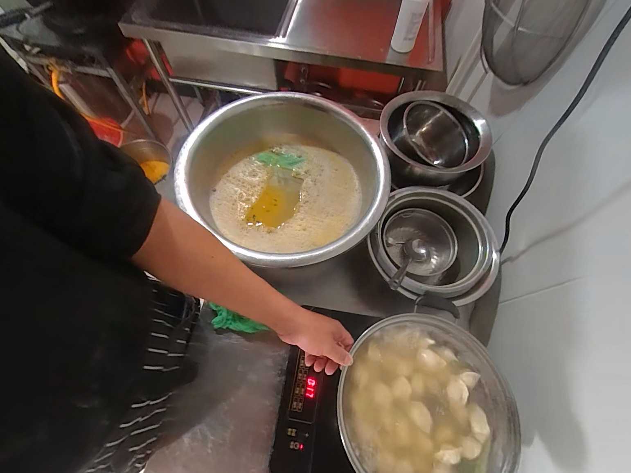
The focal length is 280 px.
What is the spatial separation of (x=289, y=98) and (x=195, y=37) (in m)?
0.620

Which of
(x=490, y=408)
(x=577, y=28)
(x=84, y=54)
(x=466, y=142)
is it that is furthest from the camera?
(x=84, y=54)

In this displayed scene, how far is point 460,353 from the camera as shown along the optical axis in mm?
496

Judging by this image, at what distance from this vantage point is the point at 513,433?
1.360 feet

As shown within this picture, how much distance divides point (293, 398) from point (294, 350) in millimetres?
78

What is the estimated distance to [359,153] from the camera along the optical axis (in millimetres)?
653

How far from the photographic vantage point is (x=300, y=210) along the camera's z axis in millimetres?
638

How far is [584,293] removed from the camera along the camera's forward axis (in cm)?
41.6

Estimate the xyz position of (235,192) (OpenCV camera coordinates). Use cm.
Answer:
(-18.7, -10.3, 64.3)

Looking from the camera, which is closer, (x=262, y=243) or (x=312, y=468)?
(x=312, y=468)

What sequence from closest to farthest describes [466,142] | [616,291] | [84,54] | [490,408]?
[616,291]
[490,408]
[466,142]
[84,54]

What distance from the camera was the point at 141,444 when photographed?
1.423ft

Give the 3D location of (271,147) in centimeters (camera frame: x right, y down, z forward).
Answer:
(-11.2, -22.6, 69.8)

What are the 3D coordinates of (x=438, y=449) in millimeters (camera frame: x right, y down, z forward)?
(191, 332, 430)

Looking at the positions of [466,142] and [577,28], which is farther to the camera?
[466,142]

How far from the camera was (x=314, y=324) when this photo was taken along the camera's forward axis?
411 mm

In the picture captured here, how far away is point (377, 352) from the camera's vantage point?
1.560 ft

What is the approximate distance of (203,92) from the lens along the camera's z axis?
1.612 metres

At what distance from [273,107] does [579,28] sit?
1.956ft

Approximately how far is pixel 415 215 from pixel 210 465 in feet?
2.096

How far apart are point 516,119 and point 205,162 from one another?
738 mm

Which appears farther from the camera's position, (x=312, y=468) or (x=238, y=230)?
(x=238, y=230)

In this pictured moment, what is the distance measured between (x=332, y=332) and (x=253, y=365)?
9.24 inches
